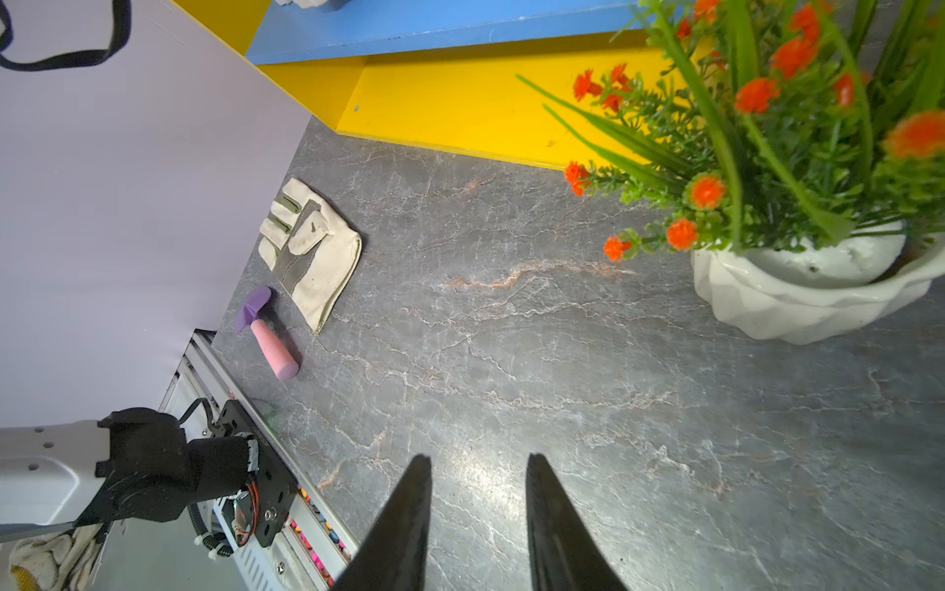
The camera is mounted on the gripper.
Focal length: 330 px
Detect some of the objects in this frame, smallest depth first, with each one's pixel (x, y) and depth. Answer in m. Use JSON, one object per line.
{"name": "white flower pot", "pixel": [740, 294], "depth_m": 0.160}
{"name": "small pink-handled trowel", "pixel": [284, 367], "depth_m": 0.399}
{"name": "blue and yellow shelf", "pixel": [439, 75], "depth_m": 0.402}
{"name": "white work glove", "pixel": [309, 248], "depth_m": 0.459}

